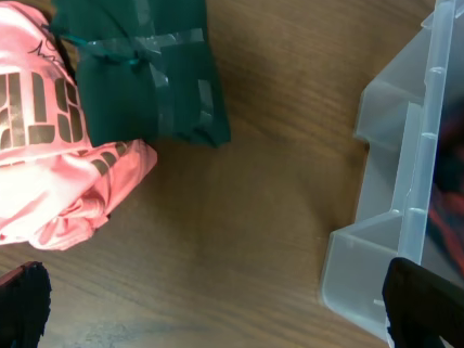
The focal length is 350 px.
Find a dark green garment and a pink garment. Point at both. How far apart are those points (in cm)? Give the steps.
Dark green garment: pixel (124, 102), depth ≈ 27.9 cm
Pink garment: pixel (29, 187), depth ≈ 26.3 cm
Difference across the image ≈ 9.4 cm
Depth difference = 27.9 − 26.3 = 1.6 cm
Total distance = √(difference across the image² + depth difference²) = √(9.4² + 1.6²) = 9.5 cm
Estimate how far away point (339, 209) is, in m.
0.342
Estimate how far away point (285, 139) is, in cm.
35.2
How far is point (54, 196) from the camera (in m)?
0.266
